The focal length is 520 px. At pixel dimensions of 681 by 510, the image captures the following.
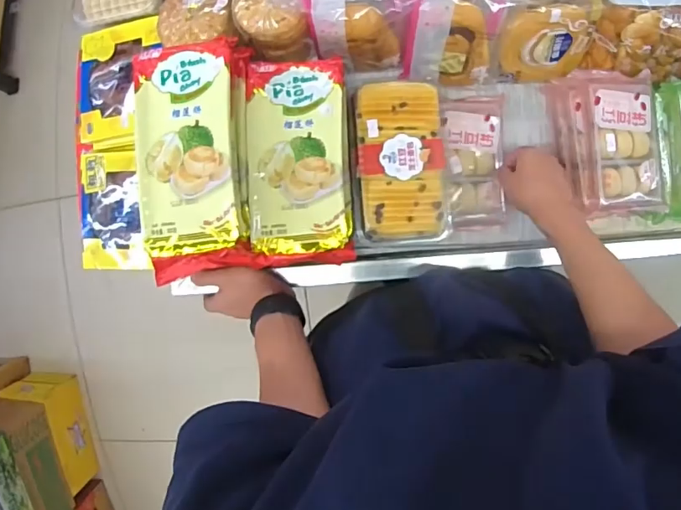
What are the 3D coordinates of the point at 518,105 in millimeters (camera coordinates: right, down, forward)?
(243, -212, 669)

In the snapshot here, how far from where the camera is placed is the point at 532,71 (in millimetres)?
626

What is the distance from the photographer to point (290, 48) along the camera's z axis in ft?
1.971

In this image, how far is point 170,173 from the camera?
502 millimetres

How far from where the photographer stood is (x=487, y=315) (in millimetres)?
449

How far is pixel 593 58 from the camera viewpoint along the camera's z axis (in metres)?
0.616

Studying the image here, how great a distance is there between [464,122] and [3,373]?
5.295ft

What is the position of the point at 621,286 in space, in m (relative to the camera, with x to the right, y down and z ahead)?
(0.259, 0.030, 0.426)

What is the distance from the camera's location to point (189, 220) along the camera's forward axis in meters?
0.511

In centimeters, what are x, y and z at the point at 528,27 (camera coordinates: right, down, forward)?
(22.1, -28.7, 56.3)

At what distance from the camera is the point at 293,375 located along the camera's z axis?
51.5 centimetres

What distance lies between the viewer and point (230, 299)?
2.085 feet

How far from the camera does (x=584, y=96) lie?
1.832 ft

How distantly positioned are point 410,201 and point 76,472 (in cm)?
142.9
